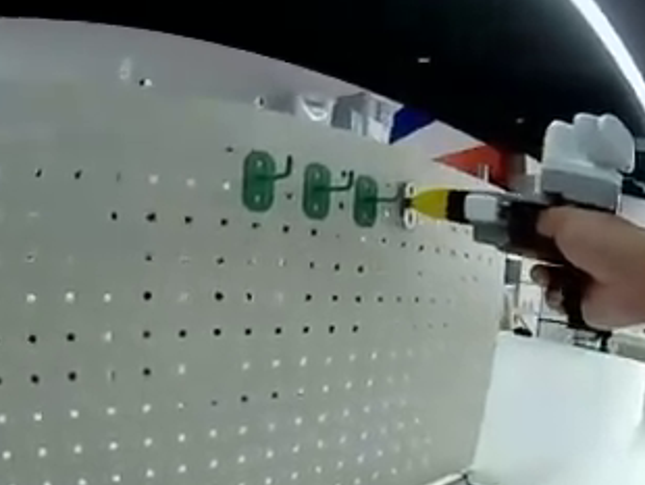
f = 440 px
the point at column 460, row 361 depth from viewpoint = 475 mm
farther from lens, the point at column 111, row 50 or the point at column 61, row 175 = the point at column 111, row 50
the point at column 342, row 329 range from camera = 367 mm
the point at column 88, row 61 camera distance = 2390 mm
